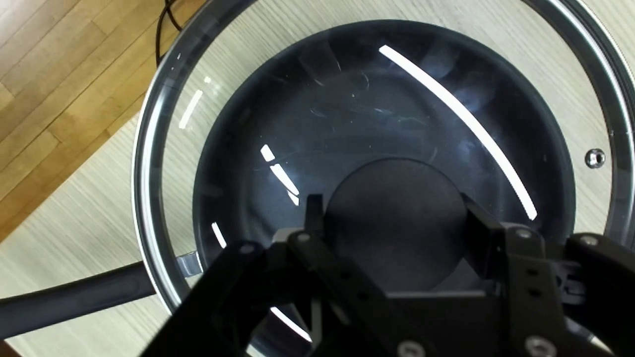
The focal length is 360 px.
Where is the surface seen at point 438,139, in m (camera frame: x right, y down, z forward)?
(0.067, -0.023, 0.205)

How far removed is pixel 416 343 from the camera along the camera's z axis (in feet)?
0.237

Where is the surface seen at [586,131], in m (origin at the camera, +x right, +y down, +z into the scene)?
(0.230, -0.041, 0.314)

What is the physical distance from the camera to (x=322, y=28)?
0.300 metres

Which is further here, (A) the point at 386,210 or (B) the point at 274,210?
(B) the point at 274,210

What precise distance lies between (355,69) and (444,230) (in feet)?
0.359

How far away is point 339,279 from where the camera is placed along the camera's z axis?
95 mm

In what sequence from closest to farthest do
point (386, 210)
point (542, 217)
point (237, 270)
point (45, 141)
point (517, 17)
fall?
1. point (237, 270)
2. point (386, 210)
3. point (542, 217)
4. point (517, 17)
5. point (45, 141)

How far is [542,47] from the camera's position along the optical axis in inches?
11.97

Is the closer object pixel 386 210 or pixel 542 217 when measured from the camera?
pixel 386 210

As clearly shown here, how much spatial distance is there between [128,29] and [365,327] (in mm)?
1213

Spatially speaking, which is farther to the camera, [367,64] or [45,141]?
[45,141]

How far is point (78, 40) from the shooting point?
1.053 m

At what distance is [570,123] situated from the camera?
1.026ft

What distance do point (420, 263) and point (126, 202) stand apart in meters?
0.267

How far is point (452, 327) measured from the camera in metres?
0.087

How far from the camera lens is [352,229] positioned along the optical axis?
5.66 inches

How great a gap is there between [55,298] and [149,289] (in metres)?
0.059

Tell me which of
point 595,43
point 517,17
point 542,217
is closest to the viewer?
point 595,43

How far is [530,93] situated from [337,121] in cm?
10.8

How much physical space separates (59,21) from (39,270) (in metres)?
1.031

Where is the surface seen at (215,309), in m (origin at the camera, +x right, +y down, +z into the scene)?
(-0.026, 0.032, 0.090)

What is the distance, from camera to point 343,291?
0.090 meters
